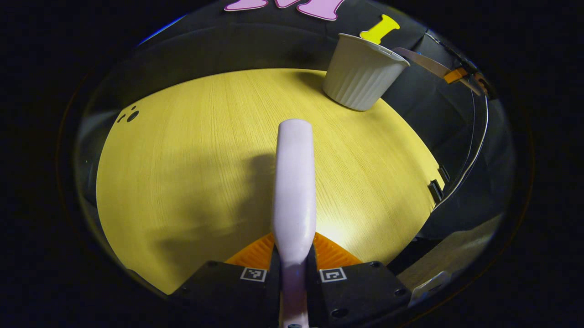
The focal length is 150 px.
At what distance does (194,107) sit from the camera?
23.3 cm

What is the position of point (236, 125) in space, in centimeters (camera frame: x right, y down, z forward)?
(-9.5, -8.3, 22.9)

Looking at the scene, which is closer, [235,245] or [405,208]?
[235,245]

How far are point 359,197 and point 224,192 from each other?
20.6 centimetres

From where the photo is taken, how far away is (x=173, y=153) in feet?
0.613

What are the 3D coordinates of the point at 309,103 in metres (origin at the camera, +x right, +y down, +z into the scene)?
(0.040, -0.160, 0.294)

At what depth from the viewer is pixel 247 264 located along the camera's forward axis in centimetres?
7.5

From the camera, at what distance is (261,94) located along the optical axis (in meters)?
0.276

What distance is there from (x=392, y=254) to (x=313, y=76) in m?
0.555

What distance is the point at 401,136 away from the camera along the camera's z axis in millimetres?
323

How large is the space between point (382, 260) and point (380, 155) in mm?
242

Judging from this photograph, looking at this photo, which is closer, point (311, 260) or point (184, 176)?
point (311, 260)

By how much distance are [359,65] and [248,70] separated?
0.998 feet

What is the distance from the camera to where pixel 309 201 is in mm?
106

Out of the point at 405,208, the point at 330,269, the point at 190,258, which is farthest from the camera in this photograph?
the point at 405,208

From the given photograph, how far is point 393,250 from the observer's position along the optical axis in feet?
0.591

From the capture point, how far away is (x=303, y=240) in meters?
0.093

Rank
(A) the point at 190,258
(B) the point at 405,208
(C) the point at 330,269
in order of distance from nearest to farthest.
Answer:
(C) the point at 330,269 → (A) the point at 190,258 → (B) the point at 405,208

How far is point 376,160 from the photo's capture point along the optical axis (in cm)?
25.9

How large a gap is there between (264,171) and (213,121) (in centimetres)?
14.3

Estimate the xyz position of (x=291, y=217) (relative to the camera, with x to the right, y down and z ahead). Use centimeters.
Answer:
(0.0, 4.0, 9.9)

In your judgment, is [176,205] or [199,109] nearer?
[176,205]
